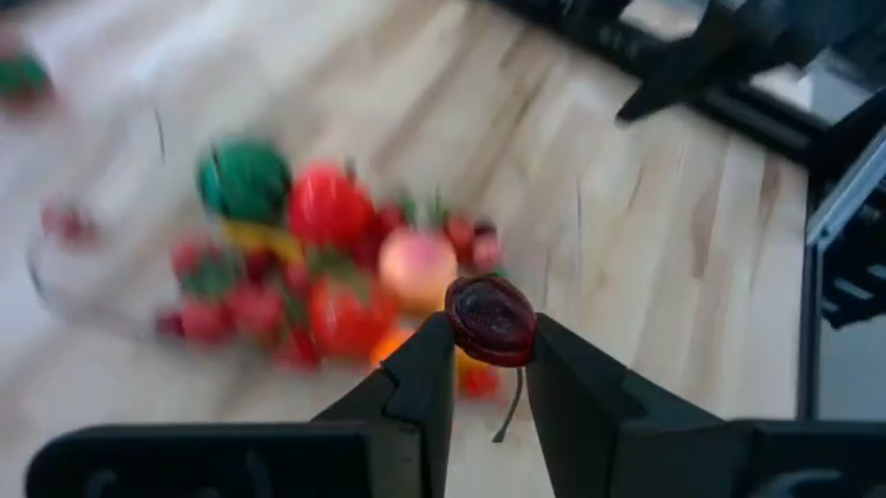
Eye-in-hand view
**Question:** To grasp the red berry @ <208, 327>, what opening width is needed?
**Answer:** 2.6 cm

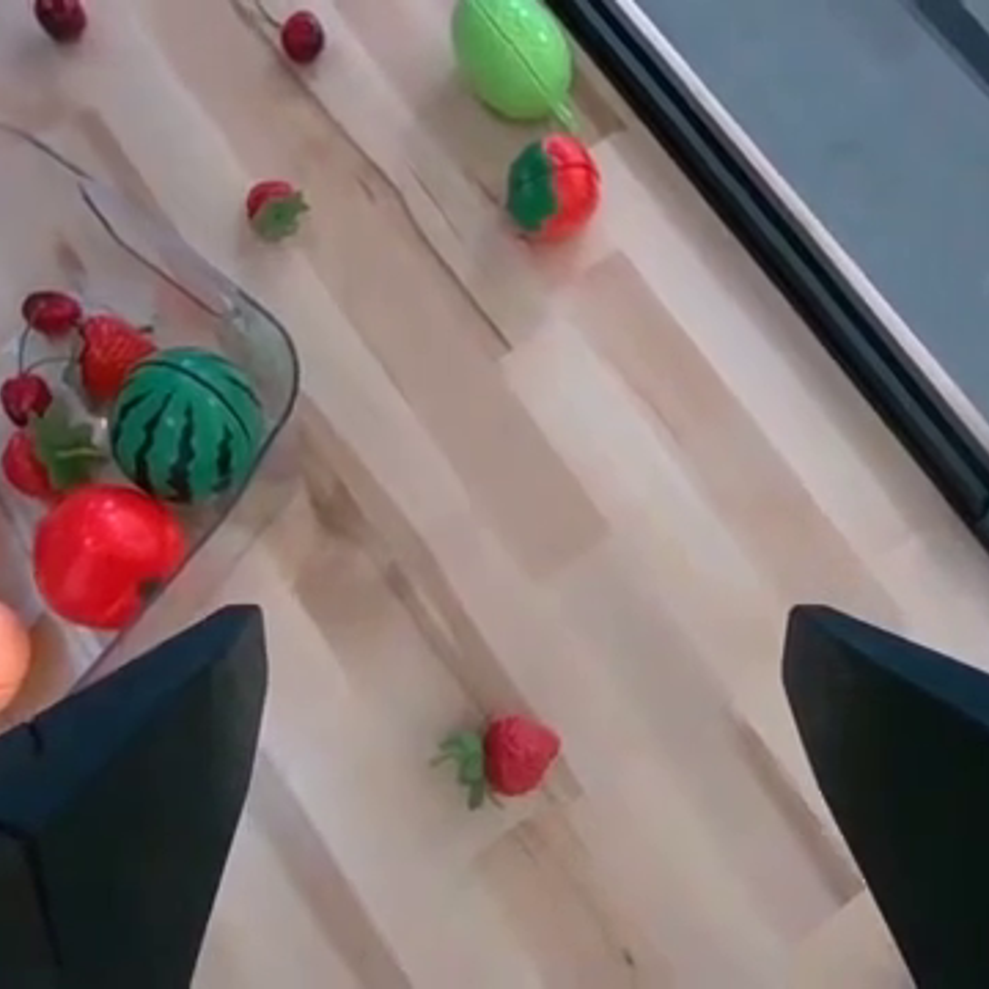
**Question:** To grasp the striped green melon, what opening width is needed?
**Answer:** 5.7 cm

